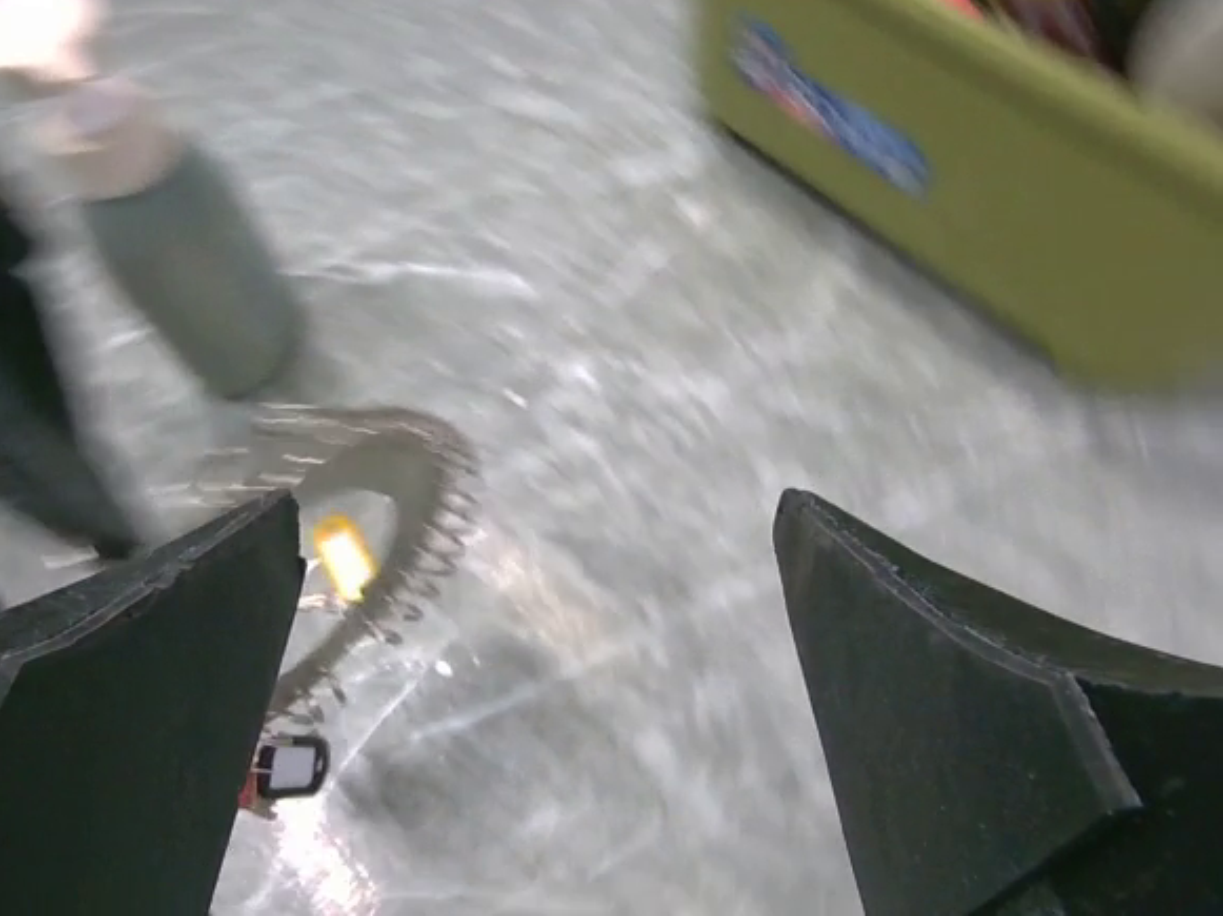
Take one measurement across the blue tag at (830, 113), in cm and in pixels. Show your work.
Actual size ≈ 12.7 cm
Edges: (735, 37), (924, 188)
Size in pixels = √((924 - 735)² + (188 - 37)²) = 242 px
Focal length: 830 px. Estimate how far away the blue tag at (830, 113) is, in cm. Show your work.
Distance = focal length · actual size / size in pixels = 830 · 12.7 / 242 = 43.6 cm
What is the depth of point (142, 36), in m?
0.614
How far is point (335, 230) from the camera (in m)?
0.508
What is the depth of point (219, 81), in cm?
58.3
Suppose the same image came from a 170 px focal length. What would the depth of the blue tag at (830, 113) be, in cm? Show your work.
Distance = focal length · actual size / size in pixels = 170 · 12.7 / 242 = 8.9 cm
